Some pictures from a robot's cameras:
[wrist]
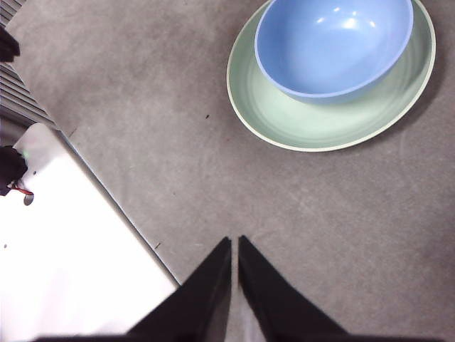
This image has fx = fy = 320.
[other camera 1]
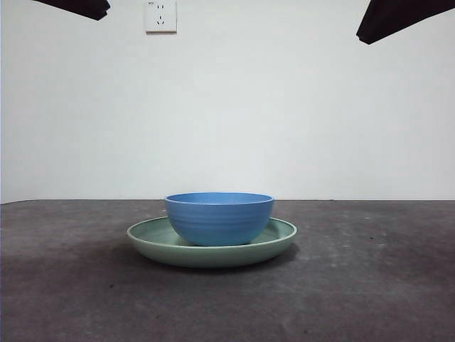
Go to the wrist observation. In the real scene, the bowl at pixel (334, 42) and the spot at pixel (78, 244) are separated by thirty-seven centimetres, point to point.
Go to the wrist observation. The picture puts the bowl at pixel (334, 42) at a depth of thirty-four centimetres.
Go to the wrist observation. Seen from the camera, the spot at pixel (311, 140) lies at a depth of thirty-two centimetres.
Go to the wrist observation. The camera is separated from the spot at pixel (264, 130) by thirty-three centimetres.
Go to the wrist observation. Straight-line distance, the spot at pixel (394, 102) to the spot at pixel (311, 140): eight centimetres.
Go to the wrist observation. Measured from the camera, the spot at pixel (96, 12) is fifty-one centimetres away.
